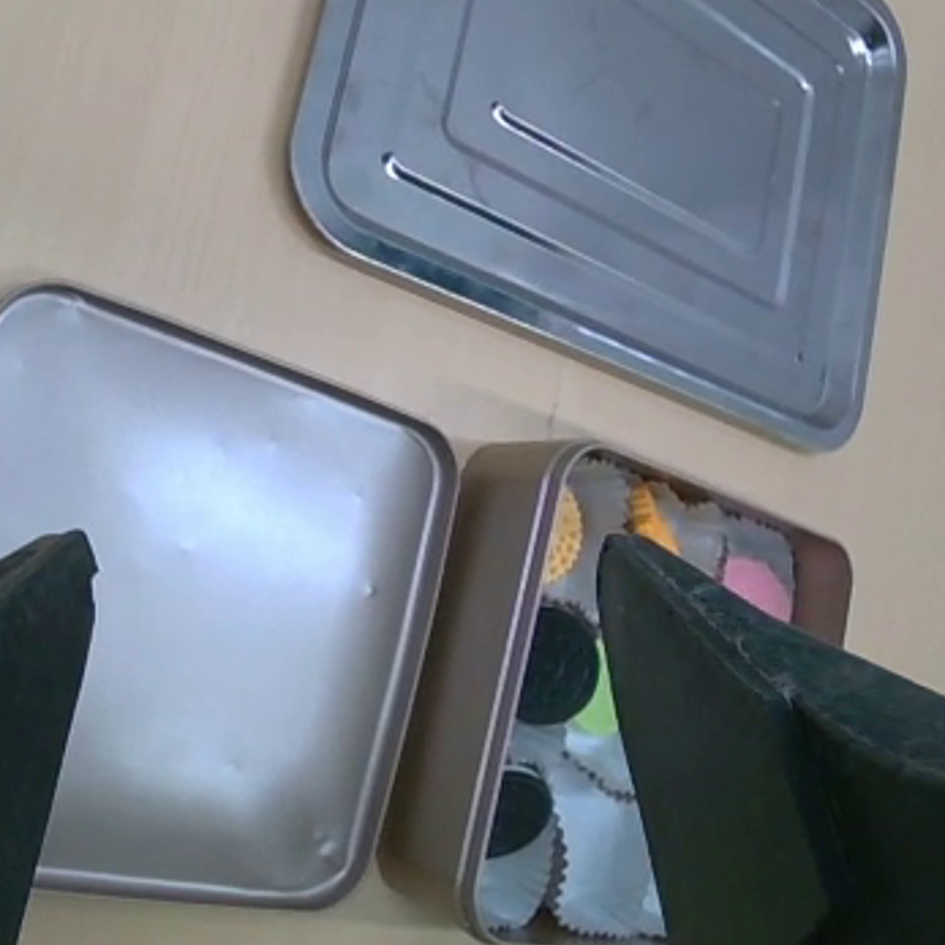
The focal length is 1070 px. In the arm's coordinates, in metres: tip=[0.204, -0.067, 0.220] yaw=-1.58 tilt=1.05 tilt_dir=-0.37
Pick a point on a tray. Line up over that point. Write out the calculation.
Tray: pixel (260, 507)
Spot straight below the gripper: (8, 529)
Gap right in the picture ≈ 0.087 m
Gap up in the picture ≈ 0.007 m
Picture right, in the arm's axes = (cos(yaw), sin(yaw)) = (cos(-1.58), sin(-1.58)) = (-0.009, -1.000)
Picture up, in the arm's axes = (-sin(yaw), cos(yaw)) = (1.000, -0.009)
Move = gap right × picture right + gap up × picture up = 0.087 × (-0.009, -1.000) + 0.007 × (1.000, -0.009) = (0.006, -0.087) m
Goal = tip + move = (0.204, -0.067) + (0.006, -0.087) = (0.210, -0.154) m
Length of the move = √(0.006² + (-0.087)²) = 0.087 m
Lined up to begin with (within 0.02 m)? 0.087 ≥ 0.02, so no
